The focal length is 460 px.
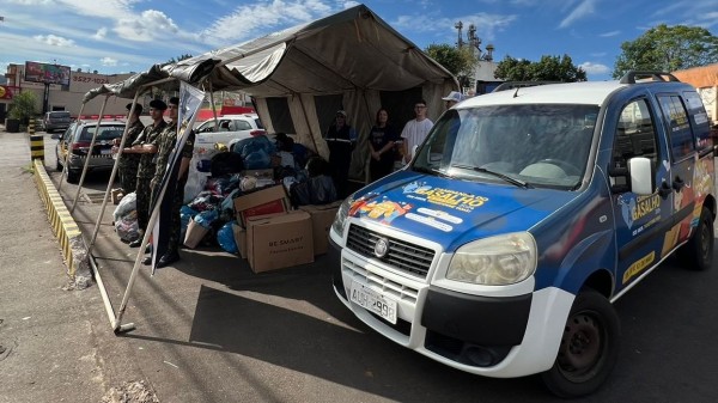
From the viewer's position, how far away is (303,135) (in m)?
10.7

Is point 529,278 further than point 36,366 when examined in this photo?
No

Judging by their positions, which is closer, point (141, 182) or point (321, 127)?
point (141, 182)

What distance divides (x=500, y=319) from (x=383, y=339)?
53.5 inches

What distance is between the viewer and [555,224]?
263 cm

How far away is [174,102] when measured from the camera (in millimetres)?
5723

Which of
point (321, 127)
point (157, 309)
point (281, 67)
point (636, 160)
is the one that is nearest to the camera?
point (636, 160)

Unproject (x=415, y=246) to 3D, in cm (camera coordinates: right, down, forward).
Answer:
(34, 27, 274)

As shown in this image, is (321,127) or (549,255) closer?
(549,255)

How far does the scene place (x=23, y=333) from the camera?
150 inches

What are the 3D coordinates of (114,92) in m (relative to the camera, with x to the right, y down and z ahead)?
(-3.70, -1.64, 6.89)

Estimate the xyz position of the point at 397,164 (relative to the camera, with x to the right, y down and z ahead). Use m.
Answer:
(0.65, -0.62, 7.68)

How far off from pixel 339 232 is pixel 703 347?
2909 mm

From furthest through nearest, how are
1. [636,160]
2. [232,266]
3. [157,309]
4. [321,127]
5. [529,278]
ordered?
[321,127] → [232,266] → [157,309] → [636,160] → [529,278]

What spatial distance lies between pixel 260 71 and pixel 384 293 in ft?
10.9

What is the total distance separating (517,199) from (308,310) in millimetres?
2190

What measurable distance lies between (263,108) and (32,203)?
548 centimetres

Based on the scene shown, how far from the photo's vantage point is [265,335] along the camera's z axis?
147 inches

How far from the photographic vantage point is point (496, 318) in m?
2.45

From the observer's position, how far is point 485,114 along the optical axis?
12.8 ft

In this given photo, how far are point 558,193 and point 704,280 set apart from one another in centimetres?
313

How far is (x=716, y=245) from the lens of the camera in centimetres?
603

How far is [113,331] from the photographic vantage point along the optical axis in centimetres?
378
